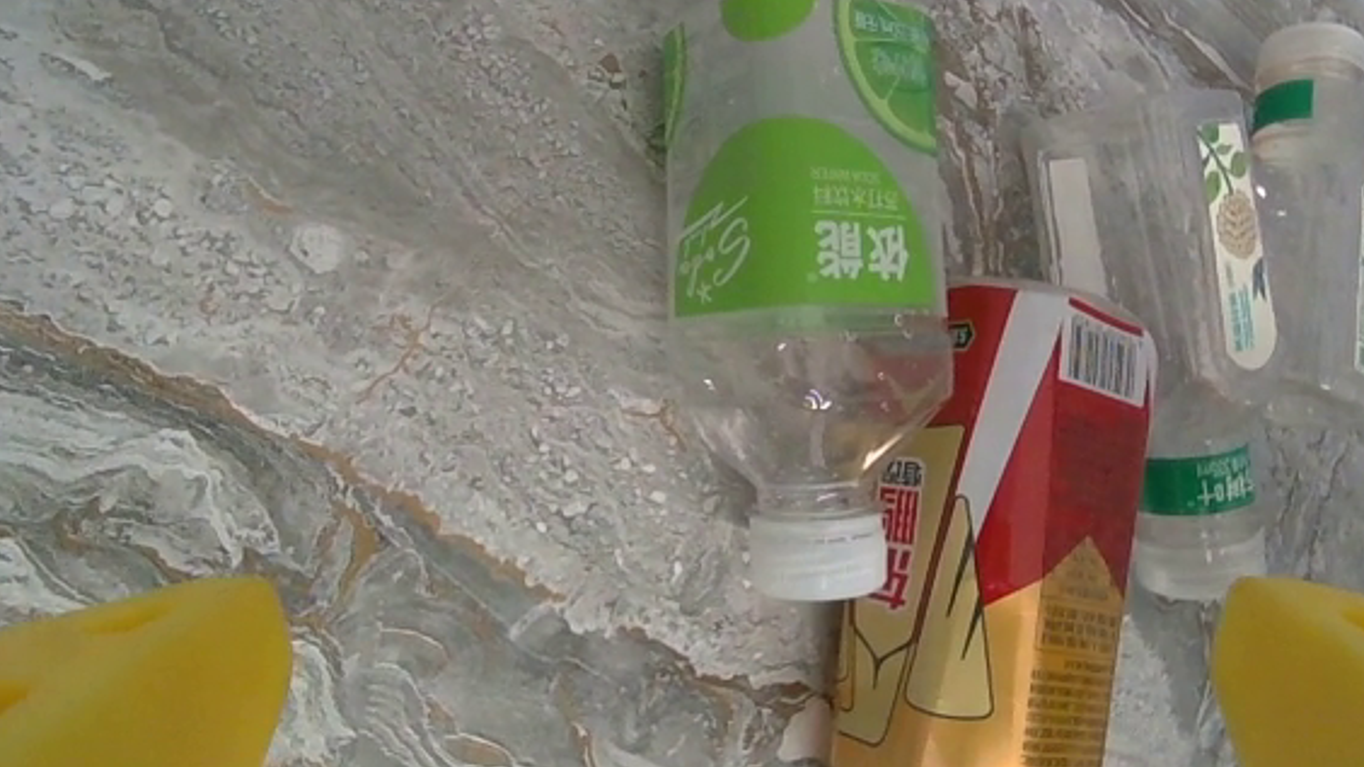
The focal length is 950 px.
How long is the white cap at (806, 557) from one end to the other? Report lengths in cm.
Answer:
It comes to about 3.1 cm.
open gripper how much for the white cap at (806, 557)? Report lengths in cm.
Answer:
1.9 cm or so.
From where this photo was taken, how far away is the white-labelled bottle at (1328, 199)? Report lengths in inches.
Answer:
Roughly 13.9 in from the viewpoint.
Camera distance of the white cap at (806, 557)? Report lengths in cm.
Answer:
About 21.2 cm from the camera.
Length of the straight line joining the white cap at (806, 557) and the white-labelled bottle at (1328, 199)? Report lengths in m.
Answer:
The distance is about 0.266 m.
